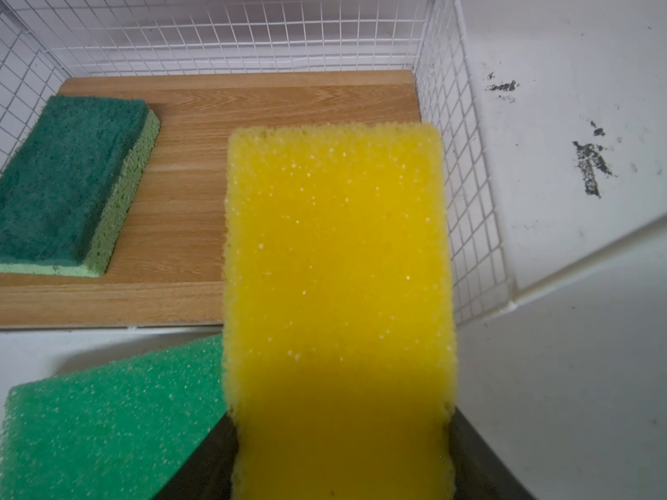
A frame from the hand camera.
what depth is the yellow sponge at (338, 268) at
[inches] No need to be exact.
About 3 inches.
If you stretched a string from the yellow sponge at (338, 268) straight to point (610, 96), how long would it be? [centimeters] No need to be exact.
About 30 centimeters.
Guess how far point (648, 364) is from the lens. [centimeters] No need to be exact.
About 16 centimeters.
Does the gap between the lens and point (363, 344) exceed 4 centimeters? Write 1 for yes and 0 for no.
1
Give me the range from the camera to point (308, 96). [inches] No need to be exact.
About 9 inches.
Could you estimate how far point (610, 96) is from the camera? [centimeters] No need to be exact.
About 23 centimeters.
